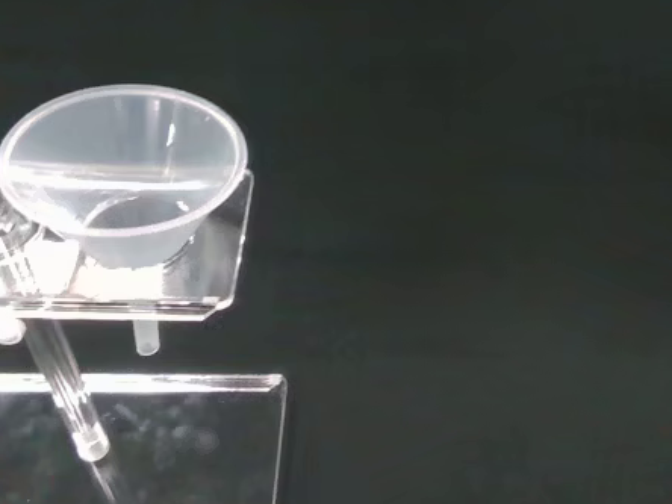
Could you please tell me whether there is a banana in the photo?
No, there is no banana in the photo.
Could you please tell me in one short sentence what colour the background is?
The background is black.
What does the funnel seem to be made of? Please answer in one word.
Plastic
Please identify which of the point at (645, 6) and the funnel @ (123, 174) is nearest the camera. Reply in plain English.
Pretty sure it's the funnel @ (123, 174).
